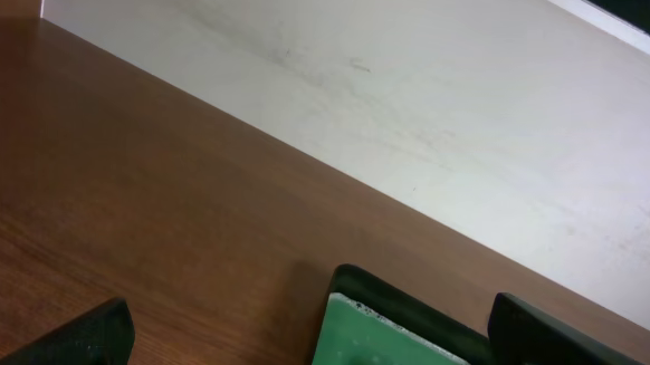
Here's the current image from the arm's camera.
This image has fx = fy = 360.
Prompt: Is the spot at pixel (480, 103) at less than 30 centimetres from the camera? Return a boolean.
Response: false

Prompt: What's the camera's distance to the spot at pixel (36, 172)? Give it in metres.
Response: about 0.319 metres

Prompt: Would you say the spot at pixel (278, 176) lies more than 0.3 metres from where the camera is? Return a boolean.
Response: true

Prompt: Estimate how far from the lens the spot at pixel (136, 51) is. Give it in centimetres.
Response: about 62.3 centimetres

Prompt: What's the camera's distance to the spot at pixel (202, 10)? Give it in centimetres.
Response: about 58.1 centimetres

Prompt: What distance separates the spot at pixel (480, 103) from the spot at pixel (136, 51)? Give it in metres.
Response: about 0.583 metres

